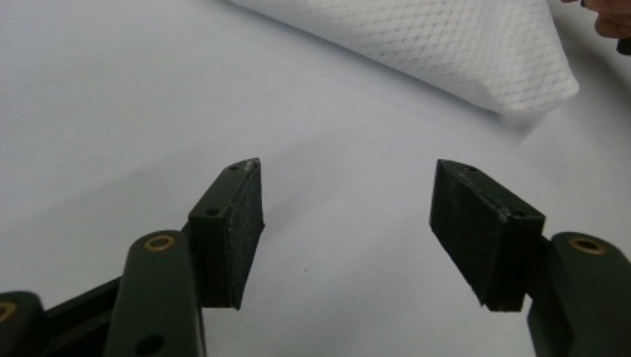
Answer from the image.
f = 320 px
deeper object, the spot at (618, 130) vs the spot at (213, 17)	the spot at (618, 130)
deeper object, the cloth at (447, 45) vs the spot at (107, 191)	the cloth at (447, 45)
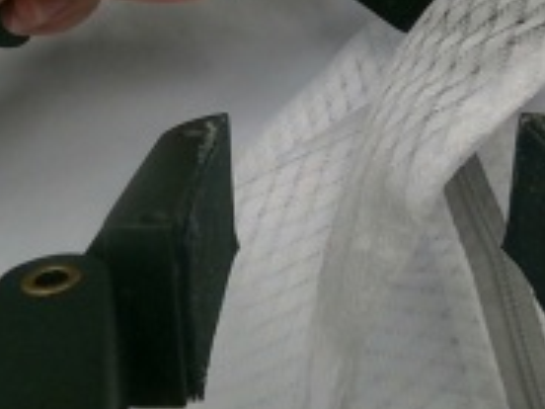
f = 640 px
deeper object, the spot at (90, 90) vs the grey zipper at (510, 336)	the spot at (90, 90)
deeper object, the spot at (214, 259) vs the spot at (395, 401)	the spot at (395, 401)
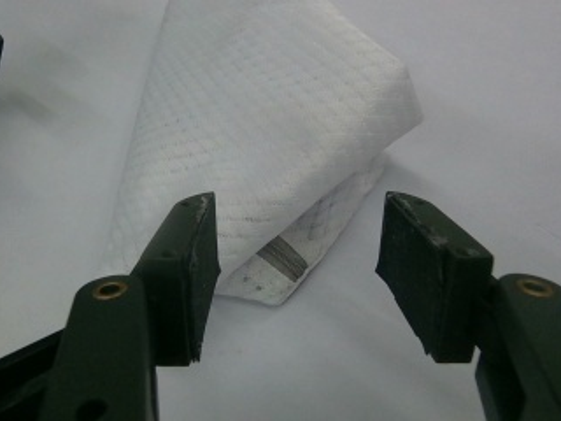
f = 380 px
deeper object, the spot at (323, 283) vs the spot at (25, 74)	the spot at (25, 74)
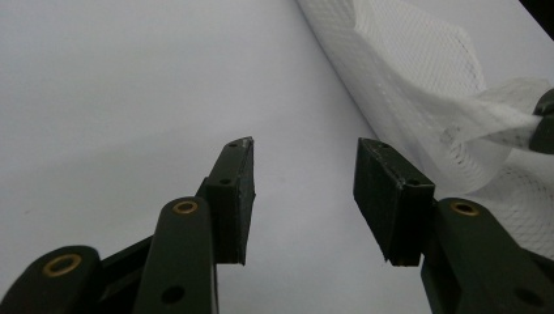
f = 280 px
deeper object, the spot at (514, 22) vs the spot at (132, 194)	the spot at (514, 22)
